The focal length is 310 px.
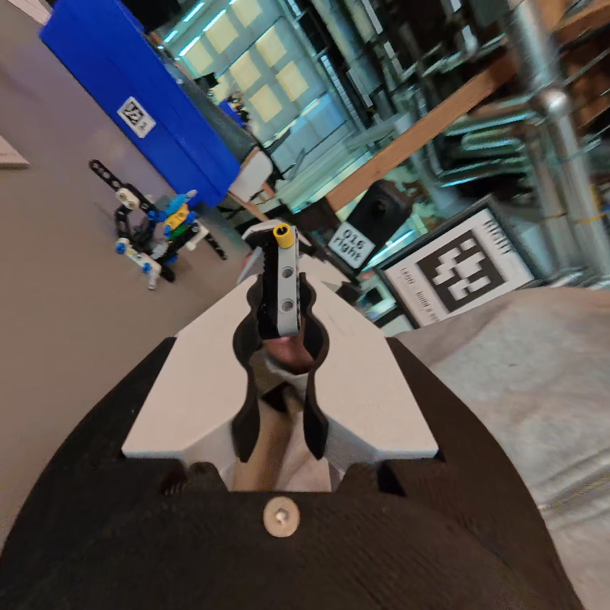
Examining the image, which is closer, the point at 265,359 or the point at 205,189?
the point at 265,359

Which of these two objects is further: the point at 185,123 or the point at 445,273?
the point at 445,273

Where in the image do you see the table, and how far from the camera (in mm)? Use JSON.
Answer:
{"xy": [20, 258], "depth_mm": 154}

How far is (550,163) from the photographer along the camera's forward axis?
2.360 meters

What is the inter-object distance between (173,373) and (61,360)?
4.08 inches

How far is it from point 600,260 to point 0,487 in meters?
3.465

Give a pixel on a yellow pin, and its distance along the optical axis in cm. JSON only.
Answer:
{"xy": [283, 236], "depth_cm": 13.3}

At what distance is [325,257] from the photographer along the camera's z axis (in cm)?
27.1

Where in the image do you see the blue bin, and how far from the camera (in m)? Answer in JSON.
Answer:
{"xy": [134, 101], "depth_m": 0.402}

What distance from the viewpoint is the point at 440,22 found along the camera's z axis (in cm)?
333.2

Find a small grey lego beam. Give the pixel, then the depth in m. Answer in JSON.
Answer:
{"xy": [287, 290], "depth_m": 0.127}

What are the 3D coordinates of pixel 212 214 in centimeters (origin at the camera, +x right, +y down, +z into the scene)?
(-17.9, -17.3, 57.6)

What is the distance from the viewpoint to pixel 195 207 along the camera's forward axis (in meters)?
0.506

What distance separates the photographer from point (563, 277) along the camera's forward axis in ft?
9.390

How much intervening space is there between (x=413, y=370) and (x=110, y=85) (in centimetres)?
52.2

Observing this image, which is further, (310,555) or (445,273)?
(445,273)

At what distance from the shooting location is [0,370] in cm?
11.6

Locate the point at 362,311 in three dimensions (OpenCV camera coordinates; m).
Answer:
(0.902, 0.098, 5.064)

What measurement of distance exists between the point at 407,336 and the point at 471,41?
10.128 feet

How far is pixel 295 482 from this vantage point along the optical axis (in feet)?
0.716

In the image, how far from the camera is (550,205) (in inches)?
103.04
